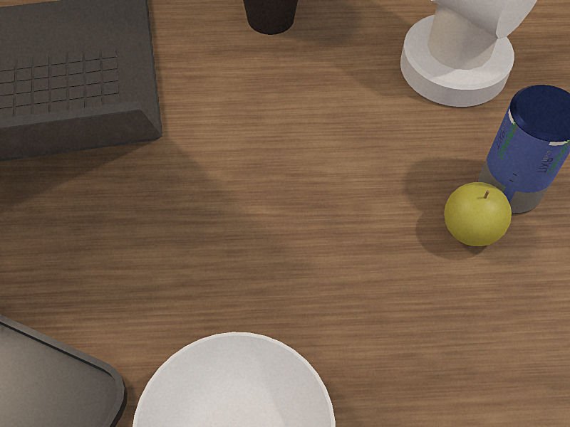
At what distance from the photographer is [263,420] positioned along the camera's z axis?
1.808ft

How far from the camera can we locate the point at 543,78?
2.525 ft

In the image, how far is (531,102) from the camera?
58.7 centimetres

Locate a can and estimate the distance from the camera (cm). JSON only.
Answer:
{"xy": [529, 146], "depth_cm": 58.2}

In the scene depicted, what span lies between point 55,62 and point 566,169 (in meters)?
0.575

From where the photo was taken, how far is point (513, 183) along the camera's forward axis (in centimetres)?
62.7

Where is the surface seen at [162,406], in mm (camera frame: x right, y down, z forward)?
(-99, 156, 537)

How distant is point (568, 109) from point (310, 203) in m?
0.254

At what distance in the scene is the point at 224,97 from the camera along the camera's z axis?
2.462 ft

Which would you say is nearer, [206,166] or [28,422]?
[28,422]

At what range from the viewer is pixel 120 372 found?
1.892 ft

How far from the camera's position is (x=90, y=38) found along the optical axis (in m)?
0.782

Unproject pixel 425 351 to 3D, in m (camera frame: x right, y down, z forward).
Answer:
(0.124, 0.122, 0.589)

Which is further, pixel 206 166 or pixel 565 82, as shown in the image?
pixel 565 82

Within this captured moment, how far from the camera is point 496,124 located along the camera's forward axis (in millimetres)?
732

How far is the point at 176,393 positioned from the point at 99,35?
0.451m

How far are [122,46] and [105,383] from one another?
401 mm

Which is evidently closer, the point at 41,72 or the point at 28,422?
the point at 28,422
